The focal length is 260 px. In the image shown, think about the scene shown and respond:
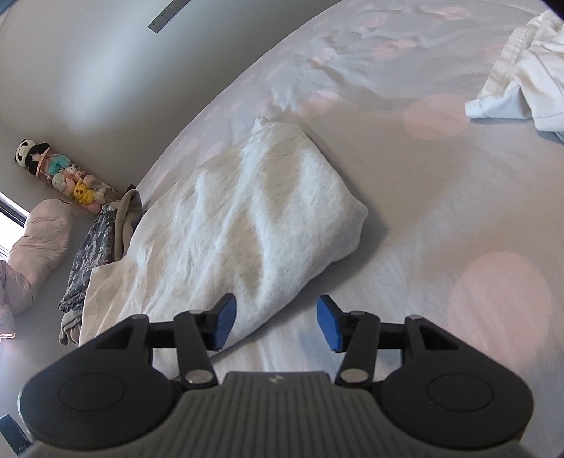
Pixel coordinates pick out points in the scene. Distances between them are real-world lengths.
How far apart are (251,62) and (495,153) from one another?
5.368ft

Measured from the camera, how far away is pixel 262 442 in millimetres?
36

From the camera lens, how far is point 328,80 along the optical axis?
343 mm

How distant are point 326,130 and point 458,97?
15.4cm

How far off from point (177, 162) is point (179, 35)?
1186 millimetres

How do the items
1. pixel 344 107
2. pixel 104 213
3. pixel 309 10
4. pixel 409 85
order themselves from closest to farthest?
pixel 409 85 < pixel 344 107 < pixel 104 213 < pixel 309 10

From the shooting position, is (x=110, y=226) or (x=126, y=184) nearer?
(x=110, y=226)

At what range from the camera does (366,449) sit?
33mm

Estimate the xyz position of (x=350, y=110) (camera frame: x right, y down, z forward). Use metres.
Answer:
(0.082, -0.144, 0.272)

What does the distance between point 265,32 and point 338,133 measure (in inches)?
58.90

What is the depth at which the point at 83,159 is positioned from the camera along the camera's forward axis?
1.574 metres

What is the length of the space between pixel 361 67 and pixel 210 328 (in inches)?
14.79

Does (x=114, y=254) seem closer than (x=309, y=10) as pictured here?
Yes

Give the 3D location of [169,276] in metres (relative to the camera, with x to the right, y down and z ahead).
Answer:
(-0.129, 0.050, 0.287)

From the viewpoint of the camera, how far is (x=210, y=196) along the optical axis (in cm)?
28.8

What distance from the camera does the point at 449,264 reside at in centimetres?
13.7

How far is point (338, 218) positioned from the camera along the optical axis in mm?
167

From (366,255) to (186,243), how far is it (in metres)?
0.203

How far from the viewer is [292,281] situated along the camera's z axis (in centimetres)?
17.4

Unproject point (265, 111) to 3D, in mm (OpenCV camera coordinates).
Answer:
(-23, -219, 430)

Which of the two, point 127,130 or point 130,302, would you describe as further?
point 127,130

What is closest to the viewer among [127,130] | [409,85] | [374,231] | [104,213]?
[374,231]

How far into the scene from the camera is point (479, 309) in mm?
112
